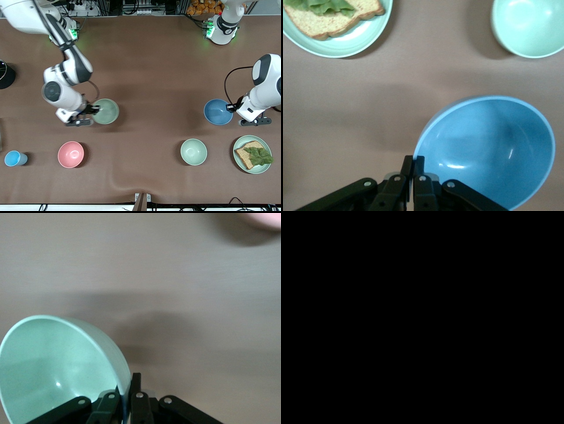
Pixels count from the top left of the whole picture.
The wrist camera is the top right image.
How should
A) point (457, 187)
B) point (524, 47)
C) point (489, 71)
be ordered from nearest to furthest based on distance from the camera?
point (457, 187), point (524, 47), point (489, 71)

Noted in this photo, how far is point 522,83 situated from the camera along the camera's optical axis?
318mm

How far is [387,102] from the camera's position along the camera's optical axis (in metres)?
0.33

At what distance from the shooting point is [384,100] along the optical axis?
32.6cm

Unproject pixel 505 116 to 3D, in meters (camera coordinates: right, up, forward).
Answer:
(0.084, -0.009, 0.175)

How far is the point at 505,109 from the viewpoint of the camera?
0.558ft

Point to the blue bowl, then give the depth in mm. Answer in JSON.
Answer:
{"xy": [489, 150], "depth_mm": 197}

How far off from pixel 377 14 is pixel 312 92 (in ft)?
0.62

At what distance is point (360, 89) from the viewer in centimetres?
32.1

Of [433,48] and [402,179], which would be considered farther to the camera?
[433,48]

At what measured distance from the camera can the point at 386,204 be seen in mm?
86

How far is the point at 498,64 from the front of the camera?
30.9 cm

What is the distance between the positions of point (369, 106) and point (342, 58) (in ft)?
0.33

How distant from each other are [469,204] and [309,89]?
0.34 metres

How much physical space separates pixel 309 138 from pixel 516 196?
14.73 inches

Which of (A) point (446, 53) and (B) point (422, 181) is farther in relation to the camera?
(A) point (446, 53)

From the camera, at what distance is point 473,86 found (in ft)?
1.05

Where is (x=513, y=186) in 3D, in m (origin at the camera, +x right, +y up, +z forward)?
(0.091, -0.081, 0.174)
